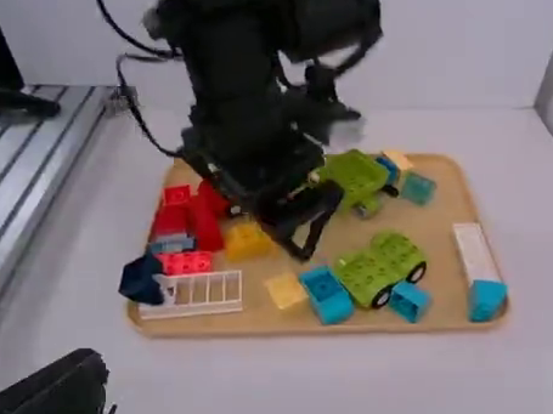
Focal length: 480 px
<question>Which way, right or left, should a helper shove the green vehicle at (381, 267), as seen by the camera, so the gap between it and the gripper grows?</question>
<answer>right</answer>
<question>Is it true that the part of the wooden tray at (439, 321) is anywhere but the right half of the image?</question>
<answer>no</answer>
